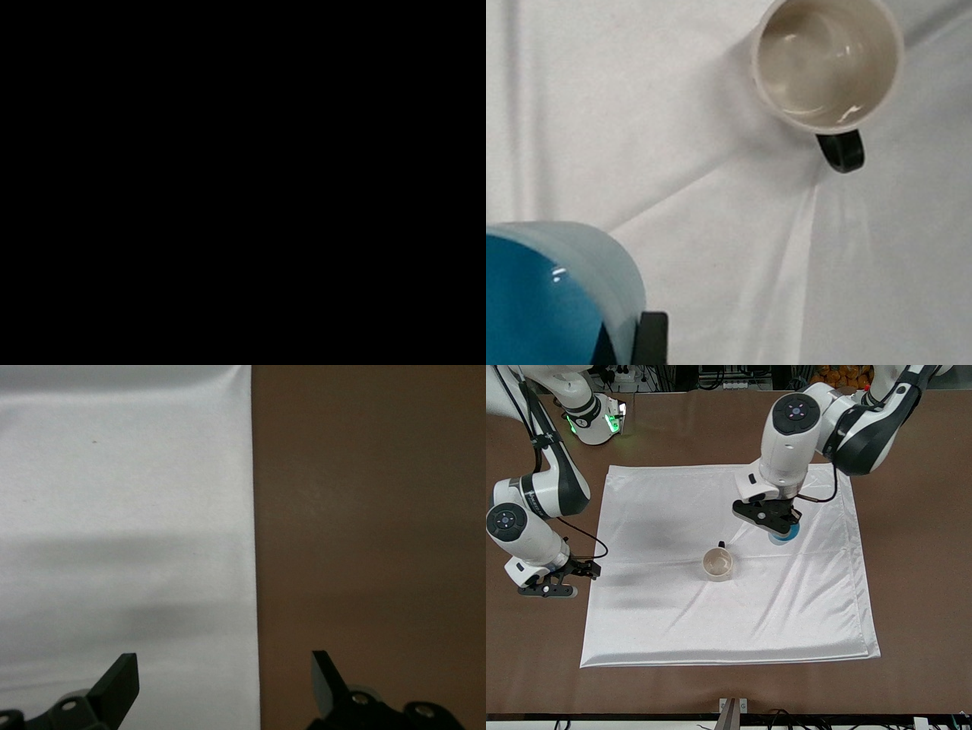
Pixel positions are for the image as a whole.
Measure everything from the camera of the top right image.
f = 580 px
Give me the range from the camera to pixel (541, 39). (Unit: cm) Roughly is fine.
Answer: 42 centimetres.
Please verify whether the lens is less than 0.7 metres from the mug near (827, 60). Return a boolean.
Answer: True
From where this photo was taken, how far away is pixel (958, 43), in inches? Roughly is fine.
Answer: 18 inches.
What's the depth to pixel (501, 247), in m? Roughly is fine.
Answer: 0.20 metres.
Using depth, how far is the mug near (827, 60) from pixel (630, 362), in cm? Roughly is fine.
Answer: 34 centimetres.
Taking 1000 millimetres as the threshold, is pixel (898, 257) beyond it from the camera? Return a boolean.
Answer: False
